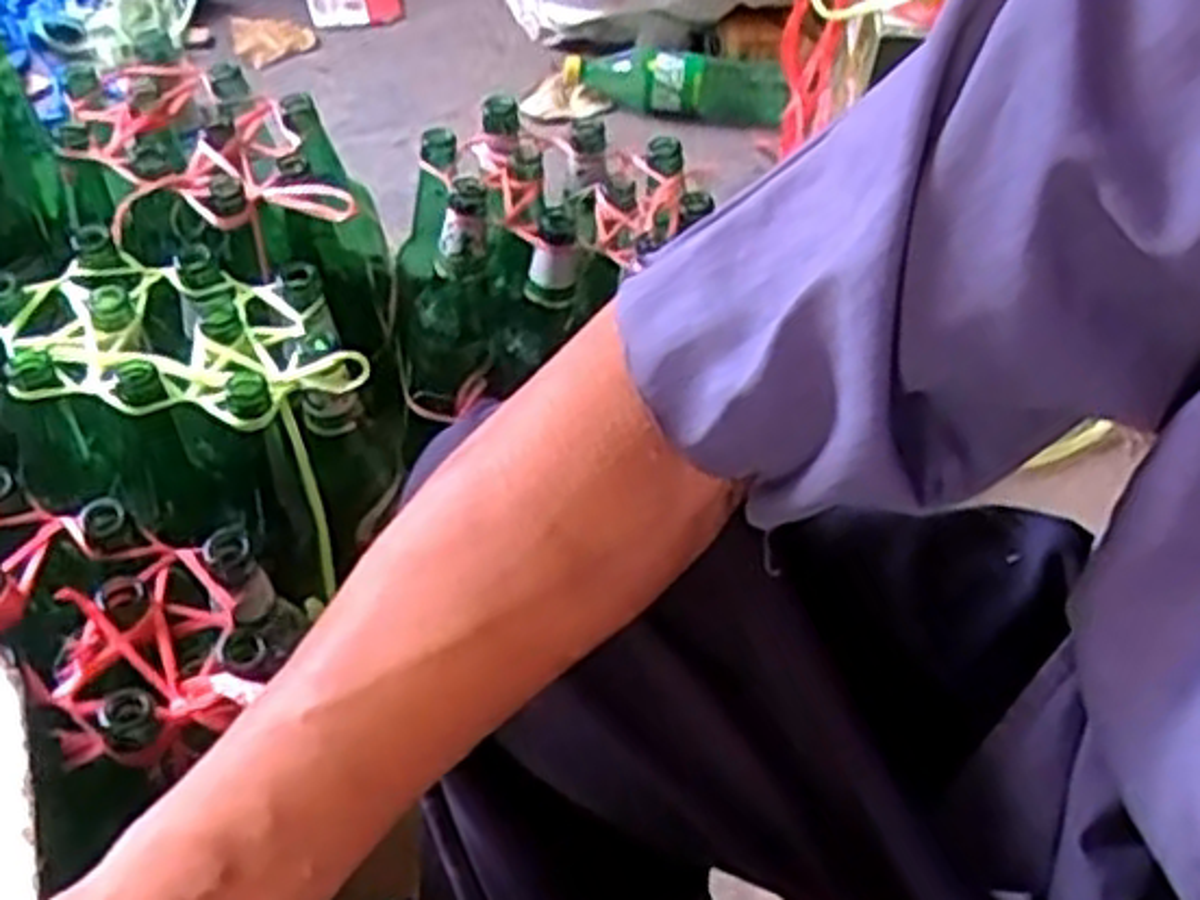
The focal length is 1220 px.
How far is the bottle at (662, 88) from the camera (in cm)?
127.1
